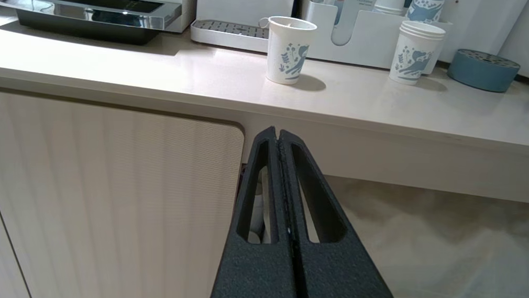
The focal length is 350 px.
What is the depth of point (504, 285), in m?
0.779
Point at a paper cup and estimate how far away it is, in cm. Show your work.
Pixel: (428, 1)
Endpoints: (412, 1), (441, 10)
Apparent size = √((441 - 412)² + (10 - 1)²) = 30 px
Actual size ≈ 5.5 cm
Distance = focal length · actual size / apparent size = 350 · 5.5 / 30 = 64.2 cm
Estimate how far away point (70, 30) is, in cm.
59.9
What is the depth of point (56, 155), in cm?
52.8
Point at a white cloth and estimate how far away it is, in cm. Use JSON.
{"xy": [460, 248], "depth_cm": 76.1}
